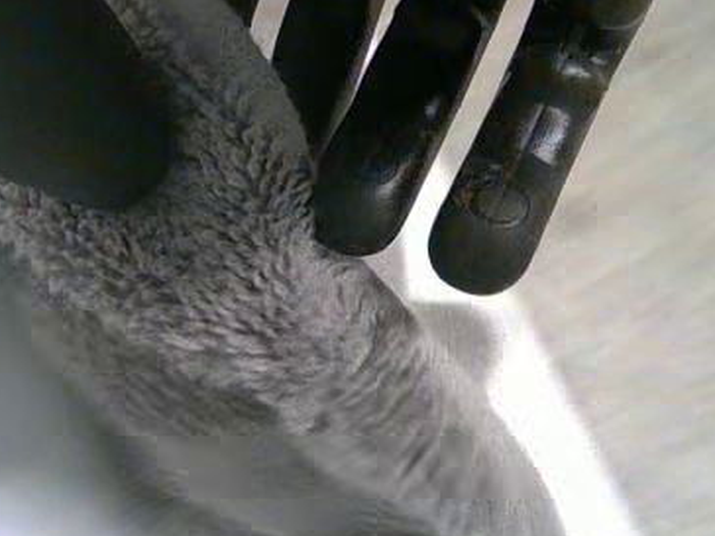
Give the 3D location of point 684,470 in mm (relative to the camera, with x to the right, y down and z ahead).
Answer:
(228, 143, 580)

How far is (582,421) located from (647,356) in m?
0.067

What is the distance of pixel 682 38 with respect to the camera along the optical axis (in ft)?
1.827

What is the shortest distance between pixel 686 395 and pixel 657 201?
13.7 cm

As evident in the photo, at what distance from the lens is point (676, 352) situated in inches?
22.66

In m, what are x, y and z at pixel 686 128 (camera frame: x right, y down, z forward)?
(0.221, -0.095, 0.561)

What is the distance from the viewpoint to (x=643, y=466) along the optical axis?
589mm

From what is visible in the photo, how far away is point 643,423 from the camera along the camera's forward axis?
0.587m

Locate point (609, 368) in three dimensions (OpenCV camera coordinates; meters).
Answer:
(0.181, 0.073, 0.592)

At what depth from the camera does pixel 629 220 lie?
1.900 feet

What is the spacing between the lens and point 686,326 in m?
0.571

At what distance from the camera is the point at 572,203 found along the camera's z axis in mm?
592

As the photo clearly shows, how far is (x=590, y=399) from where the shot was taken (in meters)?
0.599

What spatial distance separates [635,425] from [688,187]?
0.172 meters

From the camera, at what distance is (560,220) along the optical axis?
596mm
